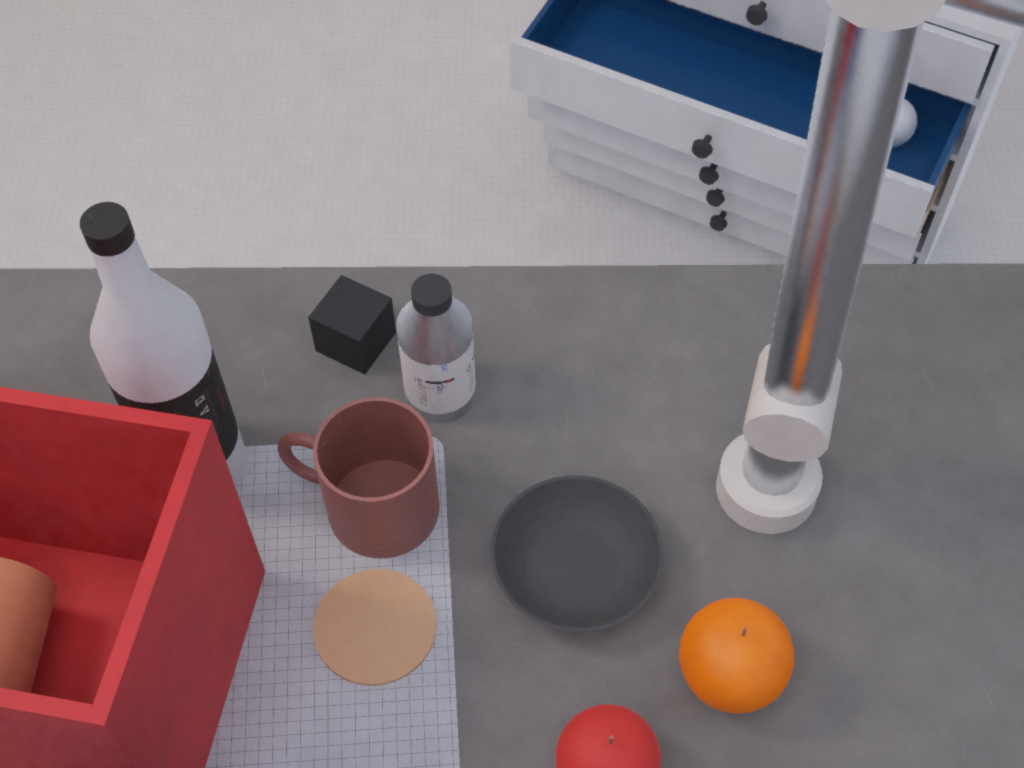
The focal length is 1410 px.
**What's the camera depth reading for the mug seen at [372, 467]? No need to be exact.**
Maybe 111 centimetres.

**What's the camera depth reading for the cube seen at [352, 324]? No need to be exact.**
Maybe 113 centimetres.

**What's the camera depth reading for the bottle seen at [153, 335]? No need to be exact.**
Maybe 93 centimetres.

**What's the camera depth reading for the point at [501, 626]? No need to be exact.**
Maybe 104 centimetres.

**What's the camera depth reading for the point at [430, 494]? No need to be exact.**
Maybe 104 centimetres.

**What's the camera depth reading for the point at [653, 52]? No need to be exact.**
Maybe 196 centimetres.

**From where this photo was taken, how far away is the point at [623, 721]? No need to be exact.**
I'd say 94 centimetres.

